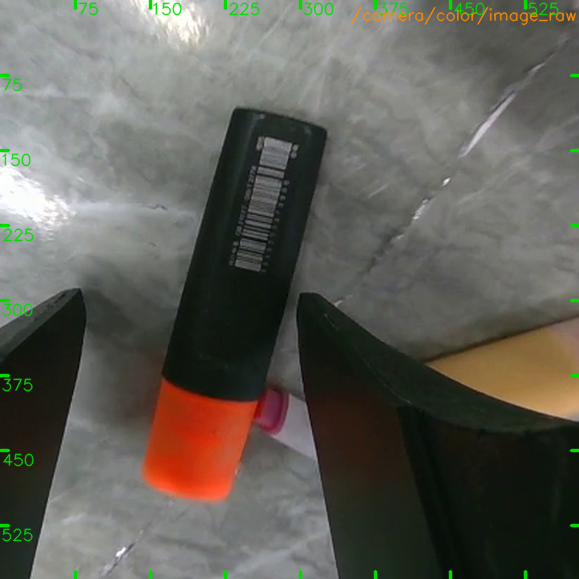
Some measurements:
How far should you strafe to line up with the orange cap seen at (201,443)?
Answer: My estimate is 4 mm to the right.
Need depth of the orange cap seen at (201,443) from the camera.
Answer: The depth is 145 mm.
